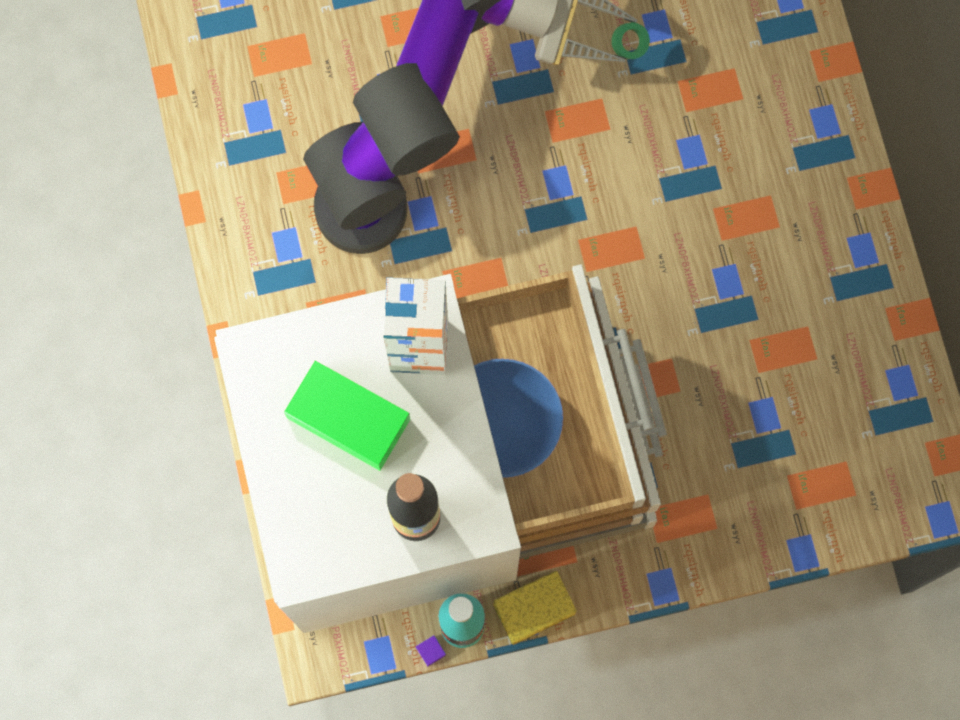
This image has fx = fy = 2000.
Comparing the bottle at (413, 507) and the block at (430, 651), the more distant object is the block.
In this photo, of pixel (302, 630) and the box at (416, 325), the more distant one is pixel (302, 630).
Measured from the camera, pixel (397, 607) is 2.73 meters away.
Of pixel (93, 529) and the bowl at (519, 413), the camera is farther from pixel (93, 529).
From the bowl at (519, 413) to the bottle at (413, 507) it is 0.32 meters.
From the viewpoint of this photo, pixel (375, 281) is 2.86 meters away.
